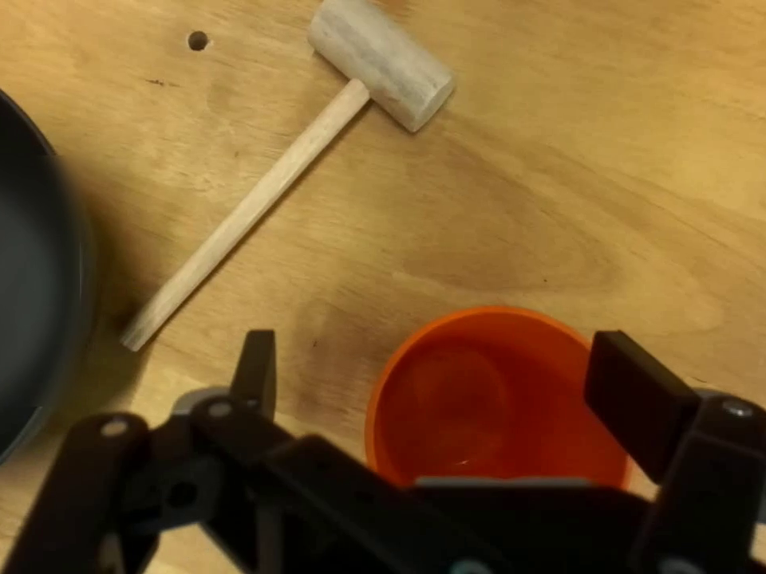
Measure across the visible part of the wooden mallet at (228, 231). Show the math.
Physical size ~ 17.6 cm
Endpoints: (129, 347), (402, 30)
Size in the image = sqrt((402 - 129)**2 + (347 - 30)**2) = 418 px
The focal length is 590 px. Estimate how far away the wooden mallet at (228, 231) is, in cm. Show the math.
Depth = focal length * physical size / size in the image = 590 * 17.6 / 418 = 24.8 cm
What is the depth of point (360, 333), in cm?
25.9
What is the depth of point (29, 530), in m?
0.083
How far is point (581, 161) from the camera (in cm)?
26.3
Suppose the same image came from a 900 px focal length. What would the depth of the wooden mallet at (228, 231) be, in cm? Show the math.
Depth = focal length * physical size / size in the image = 900 * 17.6 / 418 = 37.9 cm
